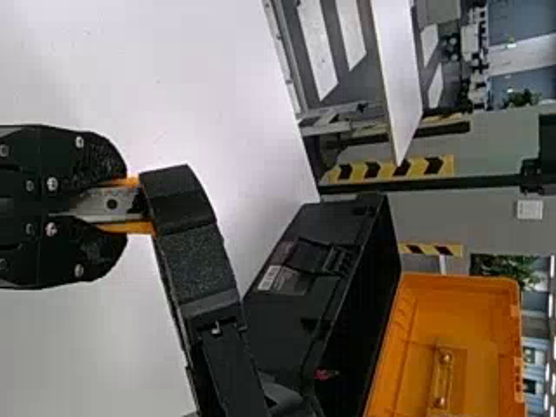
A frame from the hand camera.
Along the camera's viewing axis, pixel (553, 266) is 8.668 metres out.
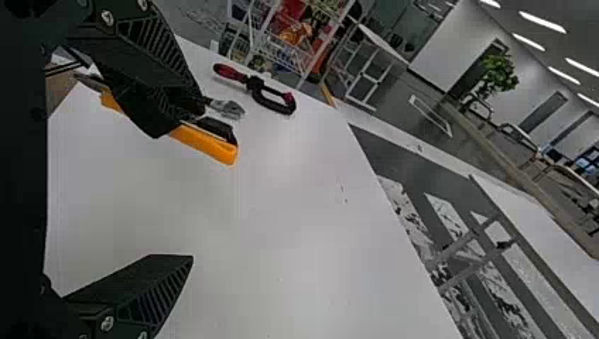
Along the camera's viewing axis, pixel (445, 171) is 3.792 metres out.
